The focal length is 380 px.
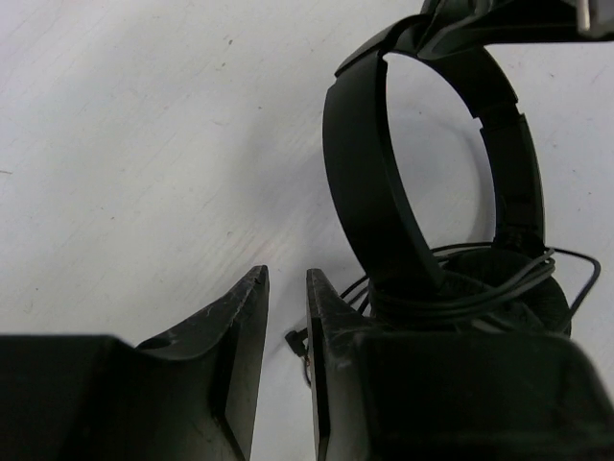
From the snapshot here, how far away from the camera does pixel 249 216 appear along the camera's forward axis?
21.9cm

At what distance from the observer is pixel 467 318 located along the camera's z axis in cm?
12.1

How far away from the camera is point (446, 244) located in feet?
0.75

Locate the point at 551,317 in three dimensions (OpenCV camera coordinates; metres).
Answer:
(0.099, 0.033, 0.147)

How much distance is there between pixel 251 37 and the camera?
0.23m

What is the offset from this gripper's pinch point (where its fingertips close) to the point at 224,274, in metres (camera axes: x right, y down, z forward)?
(-0.037, 0.006, 0.065)

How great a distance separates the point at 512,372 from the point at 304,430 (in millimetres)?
203

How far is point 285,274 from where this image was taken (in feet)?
0.71

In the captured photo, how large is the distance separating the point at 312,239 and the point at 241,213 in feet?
0.14

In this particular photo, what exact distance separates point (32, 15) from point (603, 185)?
1.215ft

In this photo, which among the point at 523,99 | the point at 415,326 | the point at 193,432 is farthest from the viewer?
the point at 523,99

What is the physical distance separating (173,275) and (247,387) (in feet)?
0.38

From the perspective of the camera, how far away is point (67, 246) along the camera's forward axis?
0.21 m

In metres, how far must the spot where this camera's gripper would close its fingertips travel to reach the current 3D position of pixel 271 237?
0.07

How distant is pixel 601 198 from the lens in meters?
0.24

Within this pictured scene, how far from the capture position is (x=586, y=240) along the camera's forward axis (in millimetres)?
239

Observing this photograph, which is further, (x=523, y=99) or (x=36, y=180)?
(x=523, y=99)

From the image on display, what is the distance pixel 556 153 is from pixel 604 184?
0.125 feet

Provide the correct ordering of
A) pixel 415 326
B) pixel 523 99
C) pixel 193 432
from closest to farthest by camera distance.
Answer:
pixel 193 432 → pixel 415 326 → pixel 523 99

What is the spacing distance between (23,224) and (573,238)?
0.33 m

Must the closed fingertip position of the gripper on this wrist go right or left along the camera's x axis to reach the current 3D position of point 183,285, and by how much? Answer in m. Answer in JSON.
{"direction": "left", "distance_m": 0.060}

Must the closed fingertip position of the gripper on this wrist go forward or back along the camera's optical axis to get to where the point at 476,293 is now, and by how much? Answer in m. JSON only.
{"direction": "back", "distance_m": 0.025}

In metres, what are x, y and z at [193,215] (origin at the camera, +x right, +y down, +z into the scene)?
(-0.061, -0.011, 0.216)

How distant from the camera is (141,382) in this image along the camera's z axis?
0.05 meters

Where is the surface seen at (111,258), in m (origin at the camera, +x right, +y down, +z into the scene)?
(-0.105, 0.014, 0.209)

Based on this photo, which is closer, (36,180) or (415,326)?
(415,326)

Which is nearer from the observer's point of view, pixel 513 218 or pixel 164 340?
pixel 164 340
